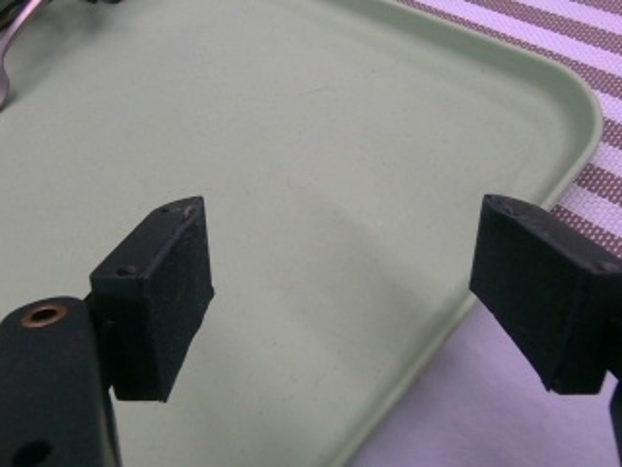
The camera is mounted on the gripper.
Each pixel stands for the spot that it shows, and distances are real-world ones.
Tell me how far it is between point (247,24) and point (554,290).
Somewhere around 0.215 metres.
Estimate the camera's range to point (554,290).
Roughly 0.075 metres.
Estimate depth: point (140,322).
0.071 metres or so.
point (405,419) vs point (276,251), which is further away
That would be point (276,251).
